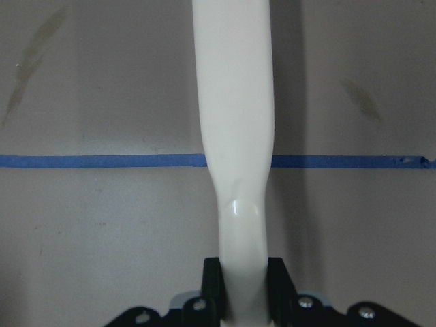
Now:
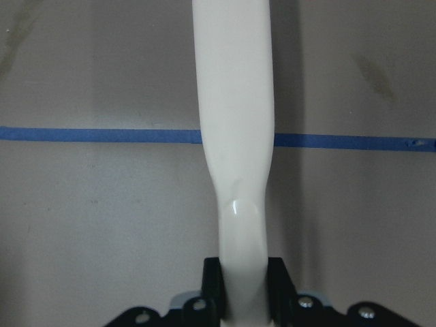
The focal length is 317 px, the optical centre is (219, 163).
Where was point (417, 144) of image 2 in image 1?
[404, 161]
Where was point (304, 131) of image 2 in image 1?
[300, 153]
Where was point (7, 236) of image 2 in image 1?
[19, 259]
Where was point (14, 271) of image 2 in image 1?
[27, 293]
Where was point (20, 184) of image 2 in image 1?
[31, 209]
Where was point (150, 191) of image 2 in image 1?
[155, 212]
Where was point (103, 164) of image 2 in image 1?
[111, 188]
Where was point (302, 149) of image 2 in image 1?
[298, 169]
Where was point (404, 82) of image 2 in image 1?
[390, 104]
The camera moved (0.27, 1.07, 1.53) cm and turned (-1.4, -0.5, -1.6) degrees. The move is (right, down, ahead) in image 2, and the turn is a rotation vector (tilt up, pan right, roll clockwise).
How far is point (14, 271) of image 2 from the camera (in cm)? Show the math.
Same point in image 1: (27, 293)
Lens distortion: small
Corrected for the turn = (27, 293) rotated by (1.4, 0.5, 1.6) degrees = (29, 278)
Parallax in x = 29 - 14 = 15 px
Pixels from centre = 29 - 219 = -190 px
Depth = (focal length × move right - pixels from centre × move ahead) / parallax = (317 × 0.27 - (-190) × 1.53) / 15 = (85.59 - (-290.7)) / 15 = 376.29 / 15 = 25.1 cm
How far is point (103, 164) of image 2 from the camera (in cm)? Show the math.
Same point in image 1: (111, 188)
Lens distortion: small
Corrected for the turn = (111, 188) rotated by (1.4, 0.5, 1.6) degrees = (114, 177)
Parallax in y = 177 - 164 = 13 px
Pixels from centre = 177 - 163 = 14 px
Depth = (focal length × move down - pixels from centre × move ahead) / parallax = (317 × 1.07 - 14 × 1.53) / 13 = (339.19 - 21.42) / 13 = 317.77 / 13 = 24.4 cm
